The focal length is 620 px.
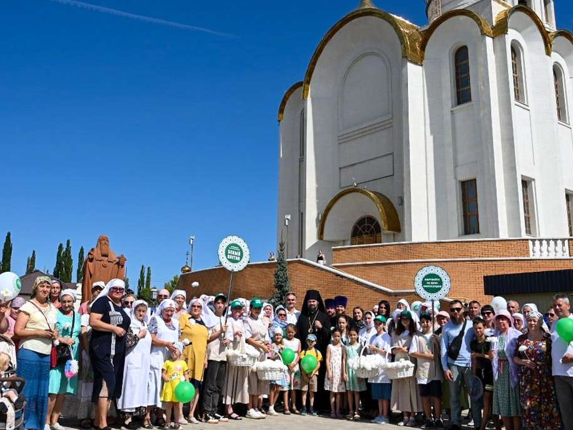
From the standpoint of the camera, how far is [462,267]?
18339 millimetres

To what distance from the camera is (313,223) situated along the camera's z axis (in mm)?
25770

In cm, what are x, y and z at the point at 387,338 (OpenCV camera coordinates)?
(151, 185, 956)

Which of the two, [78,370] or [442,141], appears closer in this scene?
[78,370]

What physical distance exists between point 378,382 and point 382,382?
0.35ft

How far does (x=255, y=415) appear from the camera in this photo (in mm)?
9313

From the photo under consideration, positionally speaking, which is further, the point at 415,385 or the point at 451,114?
the point at 451,114

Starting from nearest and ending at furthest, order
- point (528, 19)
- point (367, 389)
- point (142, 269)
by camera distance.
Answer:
point (367, 389), point (528, 19), point (142, 269)

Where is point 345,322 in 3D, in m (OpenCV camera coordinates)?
(0.96, 1.74, 10.25)

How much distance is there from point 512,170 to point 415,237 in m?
3.95

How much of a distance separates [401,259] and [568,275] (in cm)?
588

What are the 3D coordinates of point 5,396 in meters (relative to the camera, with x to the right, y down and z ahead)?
(-2.71, 1.75, 5.99)

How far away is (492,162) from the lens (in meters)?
21.2

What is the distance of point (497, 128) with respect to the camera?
21.5 m

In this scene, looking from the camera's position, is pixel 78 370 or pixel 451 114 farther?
pixel 451 114

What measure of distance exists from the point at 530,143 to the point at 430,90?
3.98 meters

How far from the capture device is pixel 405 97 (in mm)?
22742

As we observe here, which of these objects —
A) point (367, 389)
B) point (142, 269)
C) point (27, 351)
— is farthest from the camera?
point (142, 269)

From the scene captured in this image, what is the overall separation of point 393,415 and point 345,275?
9357 millimetres

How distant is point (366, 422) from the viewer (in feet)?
30.9

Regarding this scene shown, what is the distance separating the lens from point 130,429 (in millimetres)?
7856

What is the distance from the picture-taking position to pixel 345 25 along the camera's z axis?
2606 cm

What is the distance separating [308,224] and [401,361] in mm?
16911
